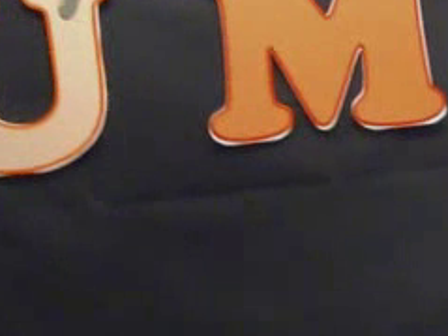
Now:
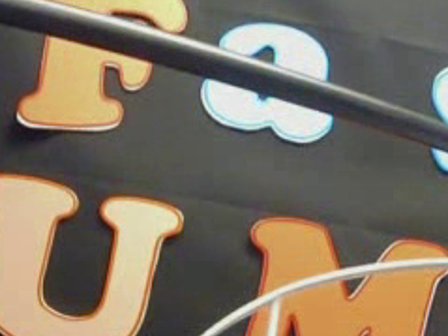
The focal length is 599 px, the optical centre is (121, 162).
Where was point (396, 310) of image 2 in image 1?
[384, 19]
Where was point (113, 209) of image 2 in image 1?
out of view
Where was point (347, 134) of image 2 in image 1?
out of view
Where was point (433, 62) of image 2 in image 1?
out of view
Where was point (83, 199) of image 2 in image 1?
out of view
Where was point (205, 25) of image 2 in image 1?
out of view
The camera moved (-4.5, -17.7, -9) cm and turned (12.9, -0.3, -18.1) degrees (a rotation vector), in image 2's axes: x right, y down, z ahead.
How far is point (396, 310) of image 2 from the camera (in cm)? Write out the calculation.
Match in image 1: (384, 19)
Lens distortion: too large to triangulate
Estimated depth ≈ 82.3 cm
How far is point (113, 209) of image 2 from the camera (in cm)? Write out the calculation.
Match in image 1: out of view, so can't triangulate
Estimated depth ≈ 90.9 cm
